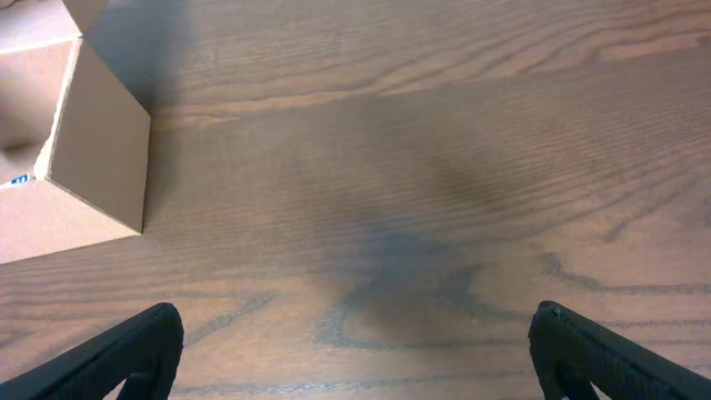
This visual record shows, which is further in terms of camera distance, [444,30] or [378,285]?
[444,30]

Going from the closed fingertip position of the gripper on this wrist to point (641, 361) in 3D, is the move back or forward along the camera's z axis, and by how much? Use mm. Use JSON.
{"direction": "back", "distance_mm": 28}

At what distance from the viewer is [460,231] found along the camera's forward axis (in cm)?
28.7

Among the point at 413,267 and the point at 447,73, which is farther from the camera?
the point at 447,73

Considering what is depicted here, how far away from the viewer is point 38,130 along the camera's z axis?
348 mm

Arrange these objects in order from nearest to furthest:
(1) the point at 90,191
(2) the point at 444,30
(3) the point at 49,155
1. (3) the point at 49,155
2. (1) the point at 90,191
3. (2) the point at 444,30

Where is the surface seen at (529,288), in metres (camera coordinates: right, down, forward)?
(0.130, 0.066, 0.263)

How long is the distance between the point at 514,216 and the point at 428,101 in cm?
13.5

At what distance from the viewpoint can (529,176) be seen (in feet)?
0.995

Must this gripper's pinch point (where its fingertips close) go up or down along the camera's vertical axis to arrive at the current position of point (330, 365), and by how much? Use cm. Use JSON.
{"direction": "down", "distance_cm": 8.2}

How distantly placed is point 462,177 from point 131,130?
0.300m

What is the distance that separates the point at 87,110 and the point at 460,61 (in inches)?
13.17

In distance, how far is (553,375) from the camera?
8.4 cm

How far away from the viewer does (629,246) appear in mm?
270

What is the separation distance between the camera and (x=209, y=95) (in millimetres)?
376

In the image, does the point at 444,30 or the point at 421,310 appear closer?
the point at 421,310

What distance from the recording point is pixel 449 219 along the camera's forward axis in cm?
29.2

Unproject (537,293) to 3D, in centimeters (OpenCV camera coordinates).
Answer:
(13.4, 6.9, 26.1)

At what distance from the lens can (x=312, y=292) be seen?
274 millimetres

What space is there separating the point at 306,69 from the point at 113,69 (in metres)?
0.225

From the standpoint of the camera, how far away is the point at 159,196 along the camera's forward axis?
0.325 metres

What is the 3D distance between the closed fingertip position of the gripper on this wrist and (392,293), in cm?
18.1

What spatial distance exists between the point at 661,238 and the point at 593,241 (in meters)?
0.050

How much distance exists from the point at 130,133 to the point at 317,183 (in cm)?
17.6

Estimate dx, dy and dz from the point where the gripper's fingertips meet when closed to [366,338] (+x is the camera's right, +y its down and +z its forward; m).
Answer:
(0.010, 0.065, 0.162)

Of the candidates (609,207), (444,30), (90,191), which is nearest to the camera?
(90,191)

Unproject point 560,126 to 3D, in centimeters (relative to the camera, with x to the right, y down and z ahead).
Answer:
(18.8, -6.5, 32.3)
